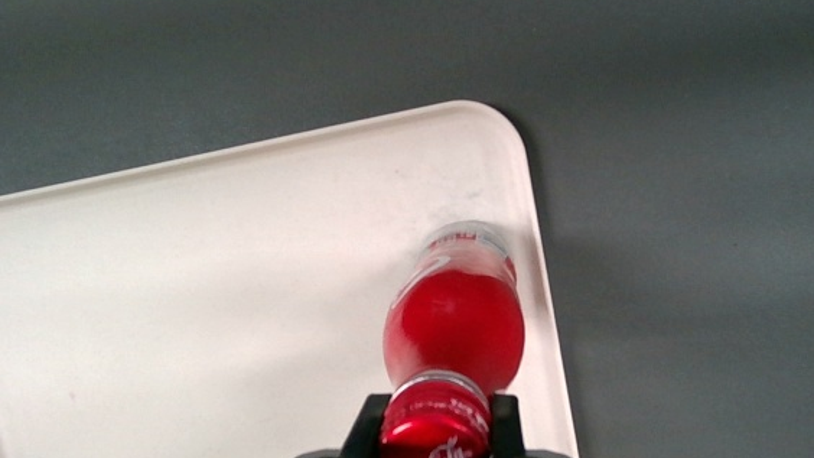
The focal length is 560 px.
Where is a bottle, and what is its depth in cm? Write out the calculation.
Location: (453, 322)
Edge pixels: (386, 363), (517, 368)
Size in pixels = sqrt((517 - 386)^2 + (368 - 363)^2) = 131 px
Actual size ≈ 4.2 cm
Depth = focal length * actual size / size in pixels = 560 * 4.2 / 131 = 18.0 cm
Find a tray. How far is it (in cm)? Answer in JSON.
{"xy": [194, 304], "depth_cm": 32.5}
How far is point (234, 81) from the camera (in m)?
0.306
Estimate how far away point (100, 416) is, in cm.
34.0
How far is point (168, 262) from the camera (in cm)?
32.3
